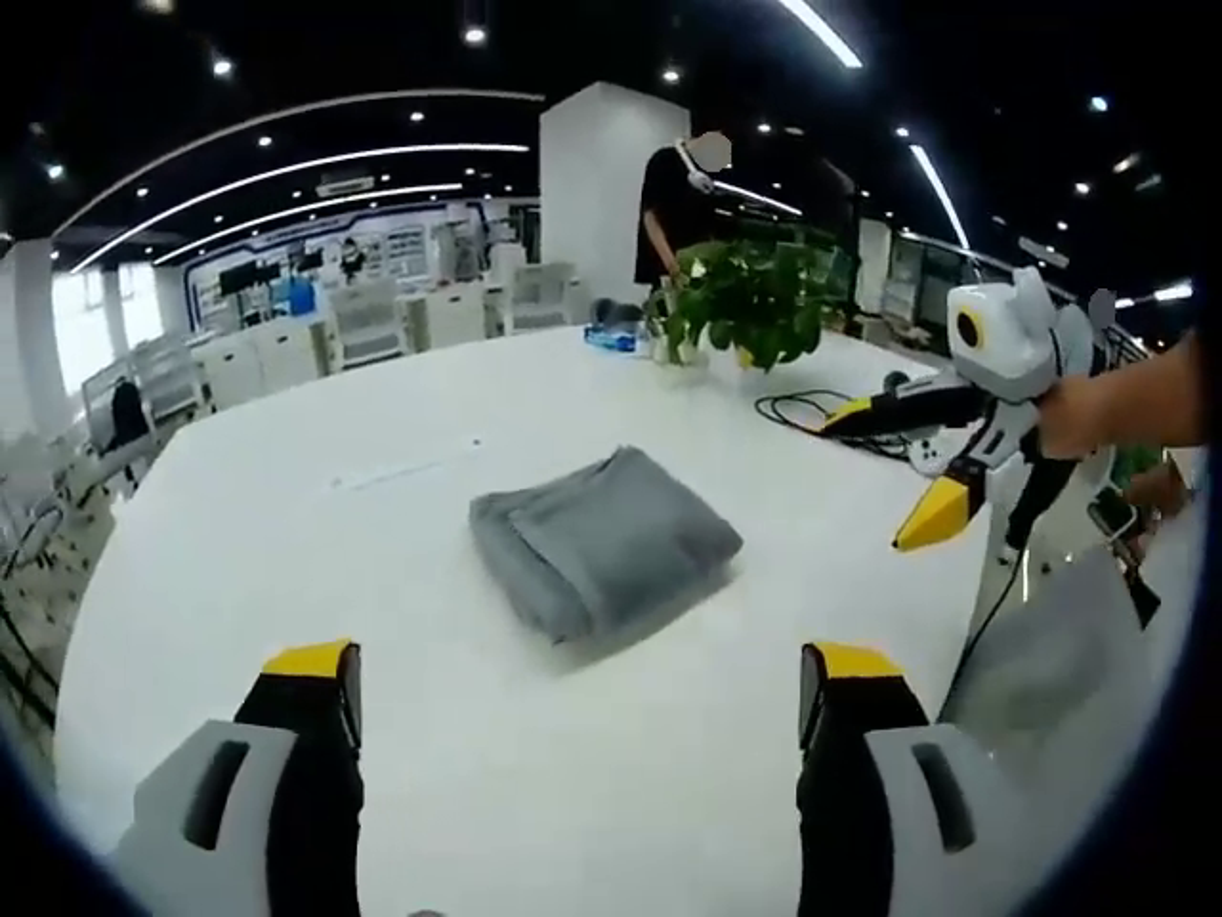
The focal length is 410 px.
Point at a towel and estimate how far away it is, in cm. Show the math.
Location: (604, 543)
Opposite edges: (497, 582), (711, 509)
Apparent span = sqrt((711 - 497)^2 + (582 - 509)^2) = 226 px
Actual span: about 18.4 cm
Depth = focal length * actual span / apparent span = 410 * 18.4 / 226 = 33.4 cm
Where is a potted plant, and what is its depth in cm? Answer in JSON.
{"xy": [760, 297], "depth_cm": 64.7}
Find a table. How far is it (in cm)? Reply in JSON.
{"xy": [287, 516], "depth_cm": 37.6}
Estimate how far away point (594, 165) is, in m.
2.756
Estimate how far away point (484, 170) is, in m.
4.473
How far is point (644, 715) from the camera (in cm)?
22.5
